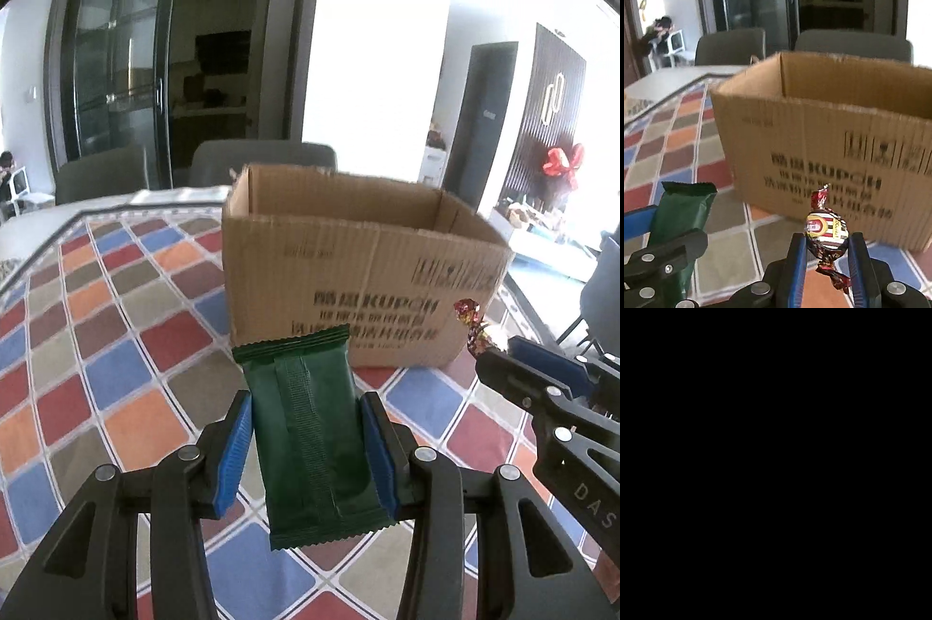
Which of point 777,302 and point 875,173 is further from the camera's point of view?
point 875,173

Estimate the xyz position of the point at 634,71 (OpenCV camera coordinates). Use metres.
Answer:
(-1.416, -0.801, 2.067)

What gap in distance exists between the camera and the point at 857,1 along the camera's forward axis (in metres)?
2.835

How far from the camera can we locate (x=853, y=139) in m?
0.176

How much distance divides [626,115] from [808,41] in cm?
61.0

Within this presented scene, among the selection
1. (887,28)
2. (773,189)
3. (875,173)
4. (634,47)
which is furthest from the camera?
(634,47)

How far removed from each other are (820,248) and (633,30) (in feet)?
8.230

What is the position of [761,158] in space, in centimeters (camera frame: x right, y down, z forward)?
(-1.6, 0.4, 24.2)

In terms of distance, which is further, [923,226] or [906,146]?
[923,226]

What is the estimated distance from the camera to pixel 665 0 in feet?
6.131

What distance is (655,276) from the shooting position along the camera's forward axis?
96 mm

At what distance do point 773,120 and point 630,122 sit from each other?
23.48 inches

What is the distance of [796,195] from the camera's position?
0.250 meters

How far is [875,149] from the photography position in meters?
0.172

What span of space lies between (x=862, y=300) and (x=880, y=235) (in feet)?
0.573

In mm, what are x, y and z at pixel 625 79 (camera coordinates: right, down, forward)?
(-1473, -710, 2016)

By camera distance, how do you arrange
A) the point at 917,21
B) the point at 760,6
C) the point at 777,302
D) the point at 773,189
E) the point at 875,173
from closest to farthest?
the point at 777,302
the point at 875,173
the point at 773,189
the point at 917,21
the point at 760,6

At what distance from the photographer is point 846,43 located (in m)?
0.670

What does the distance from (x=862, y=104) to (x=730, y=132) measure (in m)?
0.169

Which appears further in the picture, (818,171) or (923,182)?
(818,171)

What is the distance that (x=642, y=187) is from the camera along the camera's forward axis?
1.264 feet

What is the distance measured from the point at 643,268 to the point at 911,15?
1.403 metres

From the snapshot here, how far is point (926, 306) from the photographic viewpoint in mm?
57
